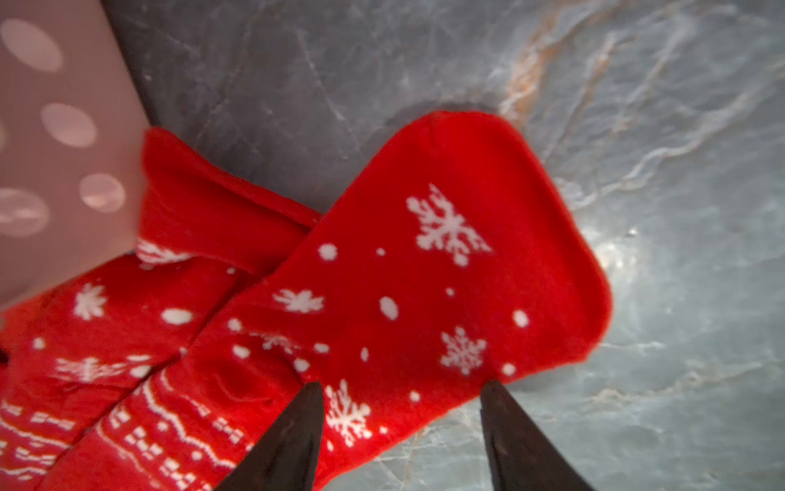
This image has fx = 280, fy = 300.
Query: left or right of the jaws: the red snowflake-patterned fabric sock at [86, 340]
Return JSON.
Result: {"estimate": "left"}
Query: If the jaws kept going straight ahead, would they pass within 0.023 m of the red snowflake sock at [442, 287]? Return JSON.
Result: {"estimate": false}
